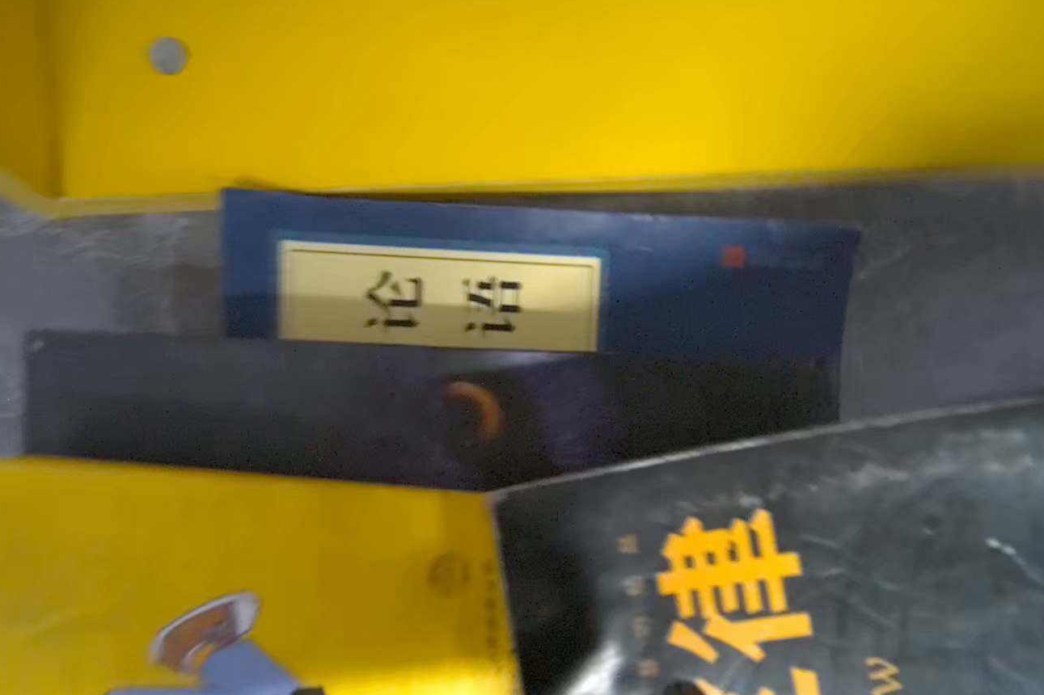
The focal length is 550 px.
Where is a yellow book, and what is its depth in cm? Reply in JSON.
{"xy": [200, 604], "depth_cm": 12.0}
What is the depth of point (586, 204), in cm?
17.2
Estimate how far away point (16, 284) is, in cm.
15.9
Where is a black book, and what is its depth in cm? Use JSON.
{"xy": [914, 648], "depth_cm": 12.8}
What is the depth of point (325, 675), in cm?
12.3
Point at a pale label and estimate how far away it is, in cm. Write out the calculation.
Position in the image: (537, 287)
Opposite edges: (276, 289), (599, 306)
Size in the image = √((599 - 276)² + (306 - 289)²) = 323 px
True size ≈ 9.1 cm
Depth = focal length · true size / size in the image = 550 · 9.1 / 323 = 15.5 cm
